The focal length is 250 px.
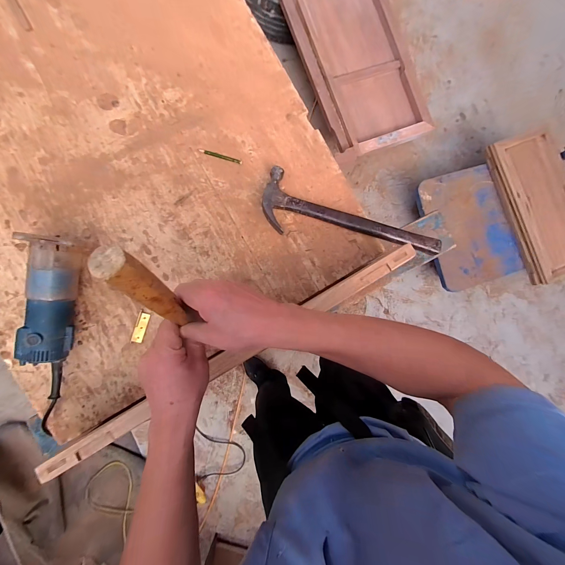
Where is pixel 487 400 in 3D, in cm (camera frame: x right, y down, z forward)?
(19.0, 10.9, 23.6)

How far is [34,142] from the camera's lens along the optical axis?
506 millimetres

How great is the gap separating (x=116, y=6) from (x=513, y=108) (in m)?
1.879

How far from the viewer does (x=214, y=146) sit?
1.789 feet

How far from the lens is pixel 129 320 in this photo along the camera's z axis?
0.509 m

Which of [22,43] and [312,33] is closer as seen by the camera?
[22,43]

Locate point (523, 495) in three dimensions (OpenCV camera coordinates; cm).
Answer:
(17.1, 15.2, 18.1)

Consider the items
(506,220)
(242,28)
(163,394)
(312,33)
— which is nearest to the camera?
(163,394)

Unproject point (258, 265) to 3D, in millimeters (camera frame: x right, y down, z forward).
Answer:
(-53, -37, 550)

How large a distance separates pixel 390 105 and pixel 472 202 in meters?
0.614

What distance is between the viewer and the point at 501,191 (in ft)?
4.045

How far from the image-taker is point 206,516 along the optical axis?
45.20 inches

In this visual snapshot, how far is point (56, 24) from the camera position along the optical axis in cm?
52.0

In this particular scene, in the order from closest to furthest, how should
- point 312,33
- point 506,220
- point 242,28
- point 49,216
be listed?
point 49,216, point 242,28, point 312,33, point 506,220

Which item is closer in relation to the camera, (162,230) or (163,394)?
(163,394)

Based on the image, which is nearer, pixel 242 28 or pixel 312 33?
pixel 242 28

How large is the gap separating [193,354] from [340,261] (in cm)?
37.7

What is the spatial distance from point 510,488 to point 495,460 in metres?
0.021

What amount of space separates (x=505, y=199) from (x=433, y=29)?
1.030m

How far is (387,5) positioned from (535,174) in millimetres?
1022

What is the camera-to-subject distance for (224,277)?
1.772ft

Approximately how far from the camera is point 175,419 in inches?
10.91

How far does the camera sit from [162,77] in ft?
1.757
